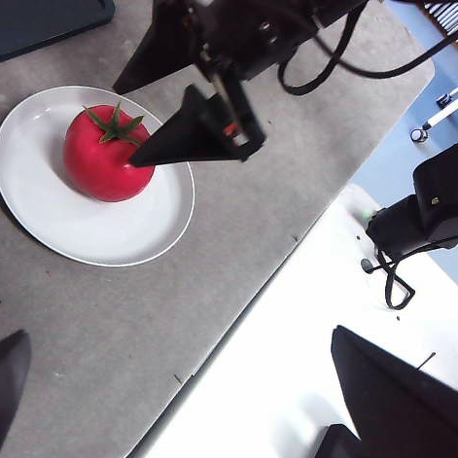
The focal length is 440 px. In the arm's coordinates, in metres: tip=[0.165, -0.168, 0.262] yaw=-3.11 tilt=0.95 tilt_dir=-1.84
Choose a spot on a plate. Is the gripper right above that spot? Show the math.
Plate: at (95, 232)
Spot straight below the gripper: (53, 435)
Offset right in the image: about 0.011 m
Offset up in the image: about 0.165 m
Image right, in the arm's axes = (cos(yaw), sin(yaw)) = (cos(-3.11), sin(-3.11)) = (-1.000, -0.032)
Image up, in the arm's axes = (-sin(yaw), cos(yaw)) = (0.032, -1.000)
Move = offset right * image right + offset up * image up = 0.011 * (-1.000, -0.032) + 0.165 * (0.032, -1.000) = (-0.006, -0.165) m
New position = tip + move = (0.165, -0.168) + (-0.006, -0.165) = (0.159, -0.333) m
Distance to move = sqrt((-0.006)^2 + (-0.165)^2) = 0.165 m
Lined up (within 0.02 m)? 0.165 >= 0.02, so no
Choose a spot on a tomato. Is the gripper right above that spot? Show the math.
Tomato: at (102, 138)
Spot straight below the gripper: (53, 435)
Offset right in the image: about -0.004 m
Offset up in the image: about 0.211 m
Image right, in the arm's axes = (cos(yaw), sin(yaw)) = (cos(-3.11), sin(-3.11)) = (-1.000, -0.032)
Image up, in the arm's axes = (-sin(yaw), cos(yaw)) = (0.032, -1.000)
Move = offset right * image right + offset up * image up = -0.004 * (-1.000, -0.032) + 0.211 * (0.032, -1.000) = (0.011, -0.211) m
New position = tip + move = (0.165, -0.168) + (0.011, -0.211) = (0.176, -0.379) m
Distance to move = sqrt(0.011^2 + (-0.211)^2) = 0.211 m
Lined up (within 0.02 m)? 0.211 >= 0.02, so no
